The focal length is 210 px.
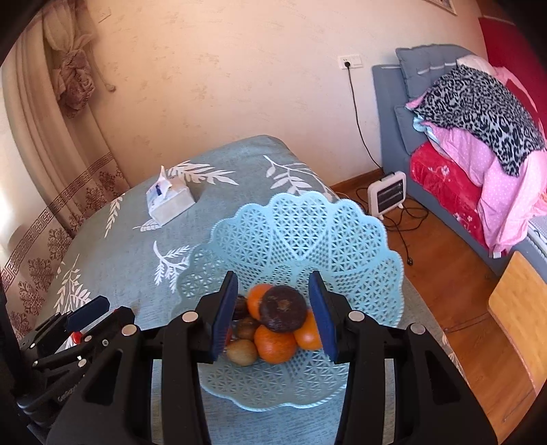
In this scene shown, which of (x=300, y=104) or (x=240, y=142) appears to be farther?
(x=300, y=104)

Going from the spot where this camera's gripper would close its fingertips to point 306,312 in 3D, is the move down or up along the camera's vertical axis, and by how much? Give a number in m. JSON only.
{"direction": "down", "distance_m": 0.031}

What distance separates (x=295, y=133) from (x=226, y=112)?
424 millimetres

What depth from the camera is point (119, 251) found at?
1.223 ft

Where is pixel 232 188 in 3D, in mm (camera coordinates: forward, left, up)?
(412, 76, 73)

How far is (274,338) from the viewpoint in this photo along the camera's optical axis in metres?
0.15

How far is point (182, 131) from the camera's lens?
3.298 feet

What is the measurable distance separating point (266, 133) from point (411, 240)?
1.04m

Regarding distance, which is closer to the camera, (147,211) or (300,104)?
(147,211)

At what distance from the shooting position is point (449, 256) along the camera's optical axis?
836mm

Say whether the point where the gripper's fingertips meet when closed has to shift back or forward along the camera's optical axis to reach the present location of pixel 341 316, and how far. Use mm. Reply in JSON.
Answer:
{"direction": "back", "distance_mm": 52}

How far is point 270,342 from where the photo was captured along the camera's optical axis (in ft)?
0.49

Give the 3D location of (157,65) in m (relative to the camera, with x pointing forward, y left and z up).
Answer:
(0.748, 0.598, 0.835)

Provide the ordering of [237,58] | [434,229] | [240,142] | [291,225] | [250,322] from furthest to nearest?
[434,229] > [237,58] > [240,142] > [291,225] > [250,322]

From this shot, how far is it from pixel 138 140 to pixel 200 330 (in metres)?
1.25

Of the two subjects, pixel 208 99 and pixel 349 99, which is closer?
pixel 208 99

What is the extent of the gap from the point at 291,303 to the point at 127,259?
35.4 centimetres

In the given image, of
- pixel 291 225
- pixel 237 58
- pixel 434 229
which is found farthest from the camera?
pixel 434 229

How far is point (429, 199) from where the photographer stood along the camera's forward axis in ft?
3.40

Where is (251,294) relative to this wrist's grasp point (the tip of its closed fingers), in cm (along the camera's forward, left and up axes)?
(6.3, 1.9, -3.0)

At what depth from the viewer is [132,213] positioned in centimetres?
47.2

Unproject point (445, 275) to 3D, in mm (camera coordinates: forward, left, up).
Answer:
(784, -898, -260)

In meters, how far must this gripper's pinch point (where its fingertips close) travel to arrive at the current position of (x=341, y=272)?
0.10

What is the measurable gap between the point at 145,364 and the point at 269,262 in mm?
198

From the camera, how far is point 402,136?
1.06 m

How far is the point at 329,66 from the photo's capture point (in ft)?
3.13

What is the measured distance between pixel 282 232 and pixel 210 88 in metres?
1.04
